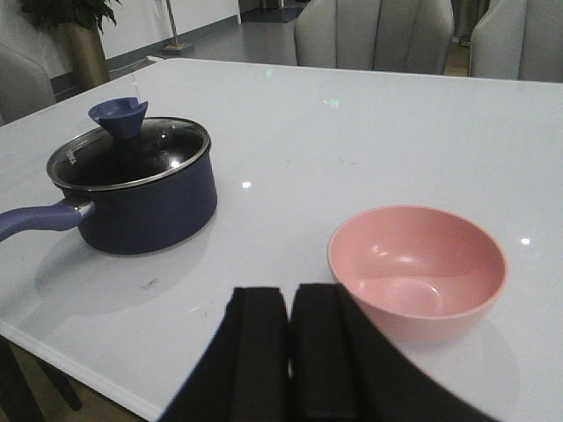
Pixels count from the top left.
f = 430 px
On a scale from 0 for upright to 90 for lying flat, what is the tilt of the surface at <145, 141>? 77 deg
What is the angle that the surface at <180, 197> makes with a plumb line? 10 deg
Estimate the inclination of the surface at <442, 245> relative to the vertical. 25 deg
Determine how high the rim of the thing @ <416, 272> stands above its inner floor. 5.4 centimeters
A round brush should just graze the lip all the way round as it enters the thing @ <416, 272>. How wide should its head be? 12.7 centimeters
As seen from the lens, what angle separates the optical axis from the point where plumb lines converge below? 56 deg
